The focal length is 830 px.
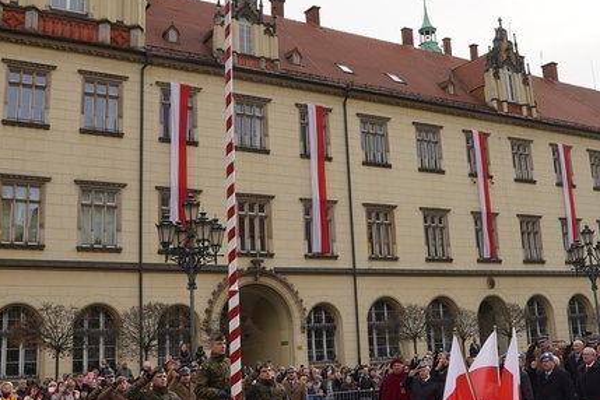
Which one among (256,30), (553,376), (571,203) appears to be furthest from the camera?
(571,203)

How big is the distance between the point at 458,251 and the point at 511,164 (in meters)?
6.11

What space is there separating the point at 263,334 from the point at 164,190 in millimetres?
7090

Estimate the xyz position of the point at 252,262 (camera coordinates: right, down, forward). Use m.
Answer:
(-1.69, 2.21, 29.92)

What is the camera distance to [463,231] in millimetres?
36396

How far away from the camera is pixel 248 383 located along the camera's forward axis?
13611 millimetres

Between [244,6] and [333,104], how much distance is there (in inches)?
213

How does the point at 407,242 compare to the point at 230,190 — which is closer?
the point at 230,190

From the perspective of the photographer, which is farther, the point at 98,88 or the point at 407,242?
the point at 407,242

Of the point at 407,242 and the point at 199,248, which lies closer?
the point at 199,248

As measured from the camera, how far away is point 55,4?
28.8m

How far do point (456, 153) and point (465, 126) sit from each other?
1597 mm

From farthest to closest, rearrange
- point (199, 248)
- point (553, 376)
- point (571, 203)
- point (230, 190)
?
point (571, 203) → point (199, 248) → point (553, 376) → point (230, 190)

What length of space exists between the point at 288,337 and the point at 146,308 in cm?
594

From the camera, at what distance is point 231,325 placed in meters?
8.53

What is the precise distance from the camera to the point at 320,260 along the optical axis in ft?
105

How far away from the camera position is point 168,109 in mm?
30098

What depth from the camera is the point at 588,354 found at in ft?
46.4

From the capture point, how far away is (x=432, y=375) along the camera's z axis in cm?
1519

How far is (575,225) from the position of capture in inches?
1600

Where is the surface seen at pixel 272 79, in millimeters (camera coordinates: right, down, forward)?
(-1101, -4779, 32436)

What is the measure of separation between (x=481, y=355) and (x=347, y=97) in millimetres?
22685

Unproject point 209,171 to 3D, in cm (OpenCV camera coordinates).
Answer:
(-329, -106, 3020)
